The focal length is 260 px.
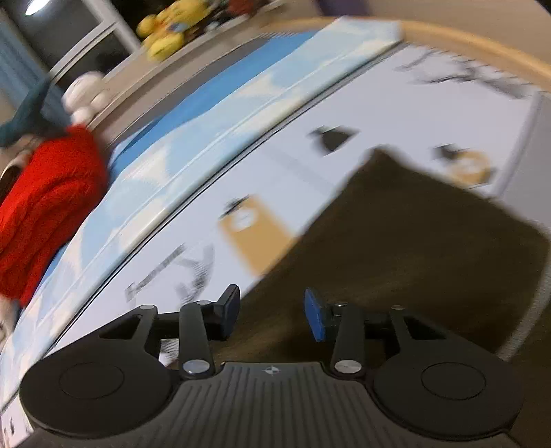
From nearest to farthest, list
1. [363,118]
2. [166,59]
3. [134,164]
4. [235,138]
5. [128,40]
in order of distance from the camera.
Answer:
[363,118] → [235,138] → [134,164] → [166,59] → [128,40]

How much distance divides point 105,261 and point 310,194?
0.382 metres

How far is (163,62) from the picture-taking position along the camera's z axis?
33.09 inches

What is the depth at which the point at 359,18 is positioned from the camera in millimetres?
479

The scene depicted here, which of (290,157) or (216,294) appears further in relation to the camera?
(290,157)

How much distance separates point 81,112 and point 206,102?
27.98 inches

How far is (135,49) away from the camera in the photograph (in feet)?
4.344

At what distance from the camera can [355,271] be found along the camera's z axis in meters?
0.203

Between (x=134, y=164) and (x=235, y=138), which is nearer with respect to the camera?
(x=235, y=138)

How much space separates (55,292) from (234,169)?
1.822 ft

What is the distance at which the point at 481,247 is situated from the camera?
0.528 ft

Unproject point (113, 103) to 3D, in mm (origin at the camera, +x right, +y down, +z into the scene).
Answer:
(-675, -536, 841)

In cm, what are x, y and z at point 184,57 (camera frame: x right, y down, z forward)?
(-37.4, -73.5, 86.8)

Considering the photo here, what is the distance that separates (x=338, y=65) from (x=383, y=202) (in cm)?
36.6

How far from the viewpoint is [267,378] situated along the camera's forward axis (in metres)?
0.054

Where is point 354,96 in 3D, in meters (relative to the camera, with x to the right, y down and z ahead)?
(0.132, -0.216, 0.361)

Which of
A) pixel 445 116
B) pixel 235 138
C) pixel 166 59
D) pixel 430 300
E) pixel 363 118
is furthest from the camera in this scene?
pixel 166 59

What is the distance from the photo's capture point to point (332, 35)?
1.646 feet

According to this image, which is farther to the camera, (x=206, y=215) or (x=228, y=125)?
(x=228, y=125)

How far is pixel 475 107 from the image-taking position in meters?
0.244

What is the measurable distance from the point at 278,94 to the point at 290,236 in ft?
1.104

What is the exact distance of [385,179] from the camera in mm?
237

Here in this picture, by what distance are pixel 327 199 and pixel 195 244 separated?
175 millimetres
